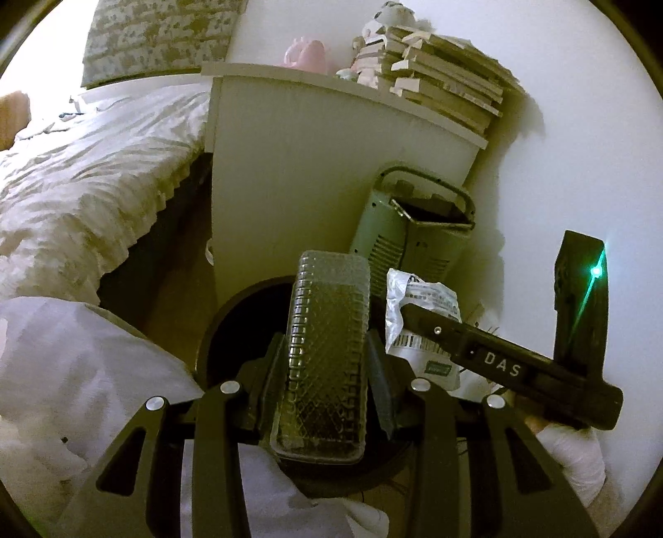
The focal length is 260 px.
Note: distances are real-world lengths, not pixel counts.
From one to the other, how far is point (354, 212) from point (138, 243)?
58.8cm

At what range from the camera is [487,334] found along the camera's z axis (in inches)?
4.58

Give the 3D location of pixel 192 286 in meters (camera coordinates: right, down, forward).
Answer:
(-0.473, 0.035, 0.821)

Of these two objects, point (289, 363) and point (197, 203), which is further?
point (197, 203)

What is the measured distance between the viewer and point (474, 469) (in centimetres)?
4.9

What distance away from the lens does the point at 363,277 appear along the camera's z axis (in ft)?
0.417

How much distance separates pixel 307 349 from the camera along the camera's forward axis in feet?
0.359

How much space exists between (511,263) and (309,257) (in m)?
0.487

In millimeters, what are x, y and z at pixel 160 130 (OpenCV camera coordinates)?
(-658, -580, 734)

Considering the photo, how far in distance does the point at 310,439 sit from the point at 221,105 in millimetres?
486

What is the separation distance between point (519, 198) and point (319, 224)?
445mm

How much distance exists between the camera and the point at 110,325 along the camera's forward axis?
0.492 feet

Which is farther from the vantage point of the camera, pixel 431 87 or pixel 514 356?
pixel 431 87

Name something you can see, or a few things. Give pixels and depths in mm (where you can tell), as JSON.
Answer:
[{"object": "clear plastic tray", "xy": [327, 352]}, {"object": "pale green heater", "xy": [419, 240], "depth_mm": 401}, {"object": "bed", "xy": [91, 182]}, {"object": "white cabinet", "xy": [315, 153], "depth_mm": 445}, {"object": "dark round bin", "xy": [232, 327], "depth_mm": 282}]

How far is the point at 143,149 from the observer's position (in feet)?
1.982

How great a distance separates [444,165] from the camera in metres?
0.486

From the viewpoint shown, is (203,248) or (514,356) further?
(203,248)

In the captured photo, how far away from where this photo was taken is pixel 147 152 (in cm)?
60.3
